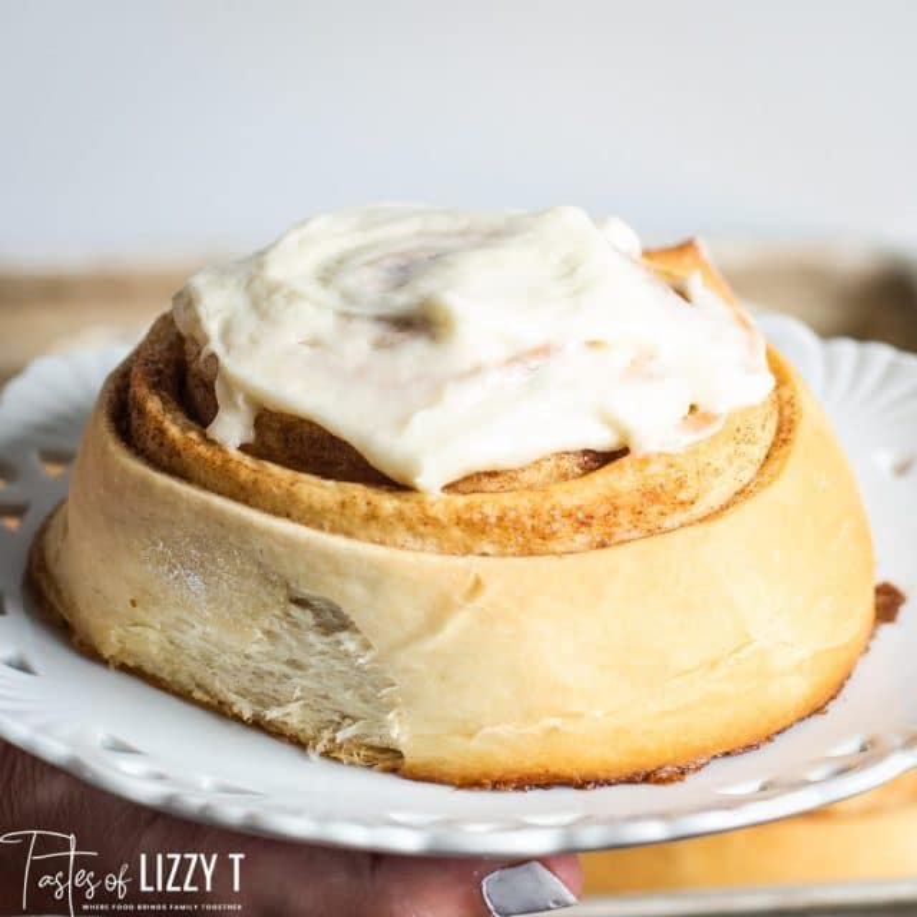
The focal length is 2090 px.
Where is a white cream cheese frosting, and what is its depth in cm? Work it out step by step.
Pixel: (470, 340)
Edge pixels: (178, 323), (762, 357)
Size in the image = sqrt((762 - 178)^2 + (357 - 323)^2) = 585 px
Actual size ≈ 7.9 cm
Depth = focal length * actual size / size in the image = 2090 * 7.9 / 585 = 28.2 cm
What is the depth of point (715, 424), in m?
0.283
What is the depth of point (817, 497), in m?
0.289
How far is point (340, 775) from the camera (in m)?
0.268
